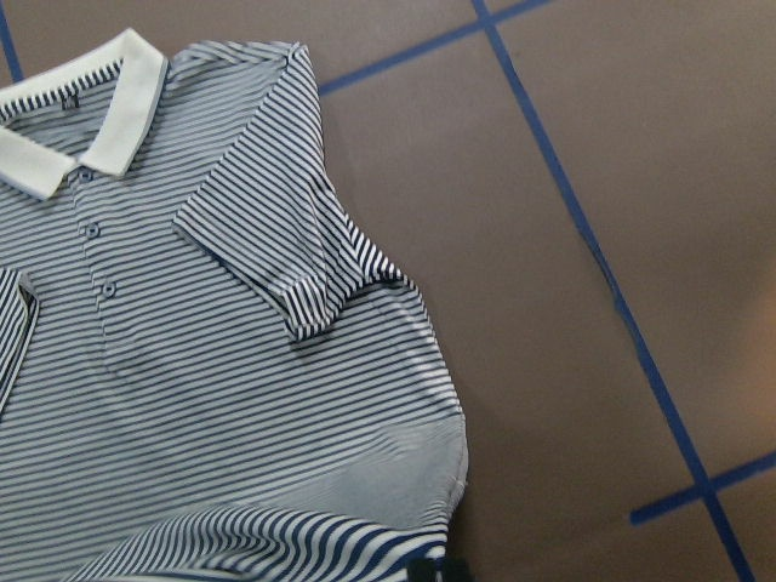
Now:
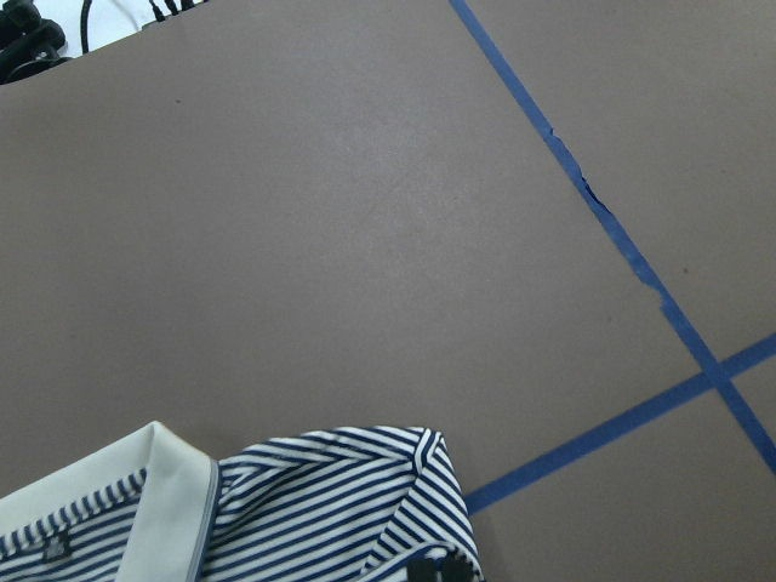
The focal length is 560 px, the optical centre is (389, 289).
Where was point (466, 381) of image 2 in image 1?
[329, 19]
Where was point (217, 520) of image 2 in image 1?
[166, 87]
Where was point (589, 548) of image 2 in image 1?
[388, 115]
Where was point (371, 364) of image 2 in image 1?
[270, 7]
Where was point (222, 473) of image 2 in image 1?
[170, 62]
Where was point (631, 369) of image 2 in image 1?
[435, 16]
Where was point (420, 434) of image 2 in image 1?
[292, 44]
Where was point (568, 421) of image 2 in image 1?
[389, 45]
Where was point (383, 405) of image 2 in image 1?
[275, 32]
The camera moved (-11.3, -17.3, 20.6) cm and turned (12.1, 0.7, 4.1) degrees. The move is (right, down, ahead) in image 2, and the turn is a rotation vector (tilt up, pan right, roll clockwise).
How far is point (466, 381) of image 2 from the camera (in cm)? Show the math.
In image 1: (329, 19)
Lens distortion: small
Corrected for the turn = (329, 19) rotated by (-12.1, -0.7, -4.1) degrees = (313, 157)
Disparity in y = 157 - 381 = -224 px
Pixels from centre = 157 - 289 = -132 px
Depth = (focal length × move down - pixels from centre × move ahead) / disparity = (560 × (-17.3) - (-132) × 20.6) / (-224) = (-9688 - (-2719.2)) / (-224) = -6968.8 / (-224) = 31.1 cm
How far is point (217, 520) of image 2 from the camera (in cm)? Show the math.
In image 1: (166, 87)
Lens distortion: small
Corrected for the turn = (166, 87) rotated by (-12.1, -0.7, -4.1) degrees = (160, 228)
Disparity in y = 228 - 520 = -292 px
Pixels from centre = 228 - 289 = -61 px
Depth = (focal length × move down - pixels from centre × move ahead) / disparity = (560 × (-17.3) - (-61) × 20.6) / (-292) = (-9688 - (-1256.6)) / (-292) = -8431.4 / (-292) = 28.9 cm
